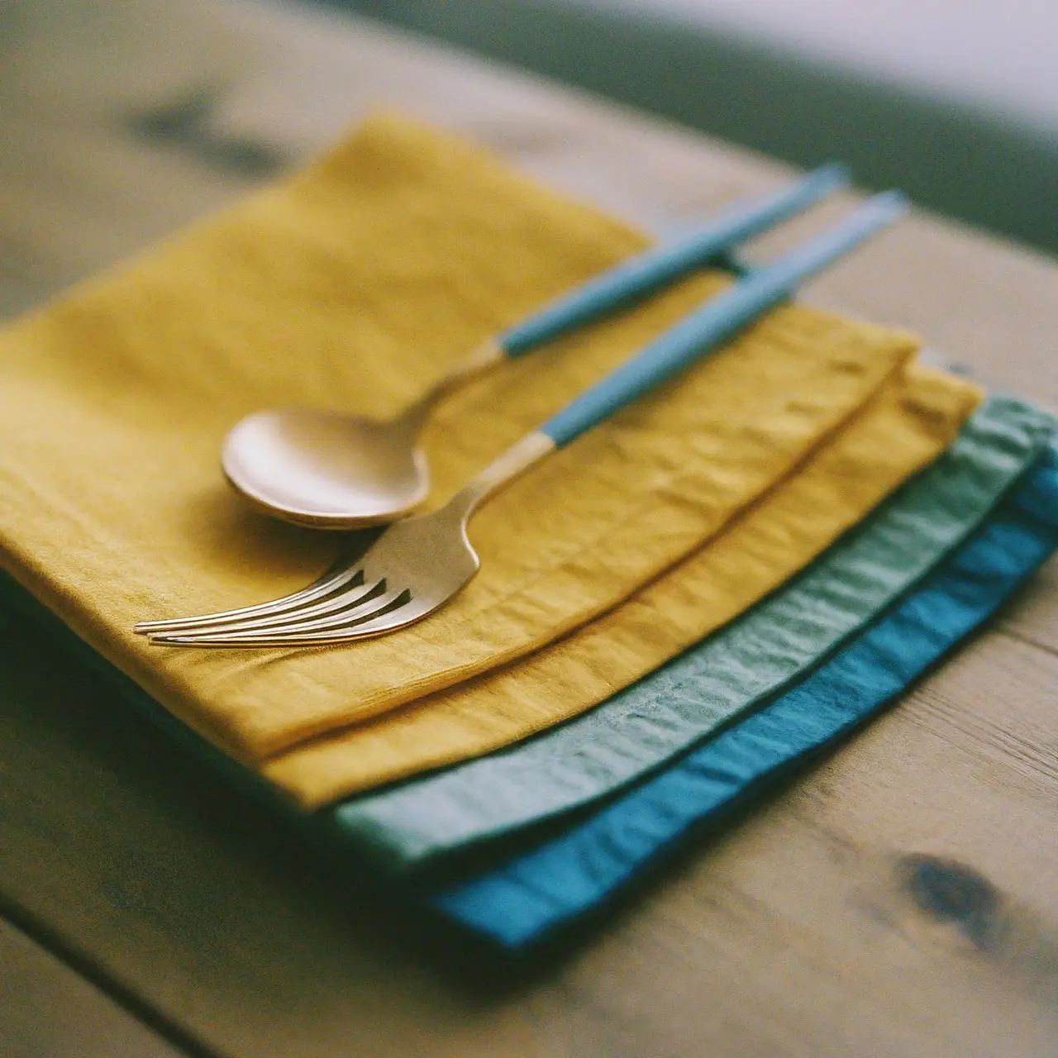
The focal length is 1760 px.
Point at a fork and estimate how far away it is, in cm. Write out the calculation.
Location: (442, 536)
Edge pixels: (157, 641), (903, 197)
Span in the image = √((903 − 157)² + (641 − 197)²) = 868 px
Actual span ≈ 17.5 cm
Depth = focal length × actual span / span in the image = 1760 × 17.5 / 868 = 35.5 cm
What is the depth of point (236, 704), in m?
0.32
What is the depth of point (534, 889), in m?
0.30
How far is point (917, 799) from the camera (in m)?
0.33
